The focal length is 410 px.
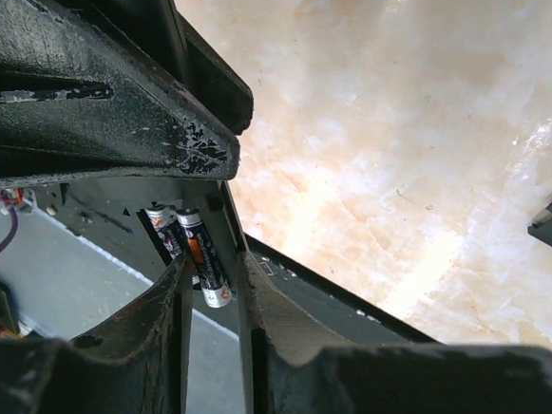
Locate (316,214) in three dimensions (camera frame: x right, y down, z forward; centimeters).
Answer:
(2.5, 0.4, 26.7)

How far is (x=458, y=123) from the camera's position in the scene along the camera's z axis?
200 mm

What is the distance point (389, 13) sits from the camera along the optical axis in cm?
18.3

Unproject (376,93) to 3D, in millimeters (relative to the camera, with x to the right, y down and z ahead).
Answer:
(48, -55, 206)

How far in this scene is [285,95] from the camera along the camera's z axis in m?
0.23

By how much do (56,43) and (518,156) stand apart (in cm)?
19.4

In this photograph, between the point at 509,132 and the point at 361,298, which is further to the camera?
the point at 361,298

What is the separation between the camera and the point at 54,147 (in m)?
0.10

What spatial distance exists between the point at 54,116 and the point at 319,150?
0.17 metres

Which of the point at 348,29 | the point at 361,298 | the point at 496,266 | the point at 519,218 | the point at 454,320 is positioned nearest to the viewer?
the point at 348,29

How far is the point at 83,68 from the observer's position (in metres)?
0.08

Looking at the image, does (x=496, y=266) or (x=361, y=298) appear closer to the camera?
(x=496, y=266)

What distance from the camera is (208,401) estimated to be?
20.30 inches

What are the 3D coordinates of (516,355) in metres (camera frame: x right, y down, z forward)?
(0.019, 0.012, 0.036)

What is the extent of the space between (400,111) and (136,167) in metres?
0.15

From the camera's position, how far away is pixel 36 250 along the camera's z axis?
49.1 centimetres

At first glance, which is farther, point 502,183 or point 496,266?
point 496,266

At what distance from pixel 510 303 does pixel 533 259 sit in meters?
0.04

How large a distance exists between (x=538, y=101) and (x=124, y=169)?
170mm

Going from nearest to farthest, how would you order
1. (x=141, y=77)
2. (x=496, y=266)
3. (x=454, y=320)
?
(x=141, y=77), (x=496, y=266), (x=454, y=320)

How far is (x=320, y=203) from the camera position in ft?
0.86

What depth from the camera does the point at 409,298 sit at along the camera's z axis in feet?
0.91

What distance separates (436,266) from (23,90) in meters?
0.23
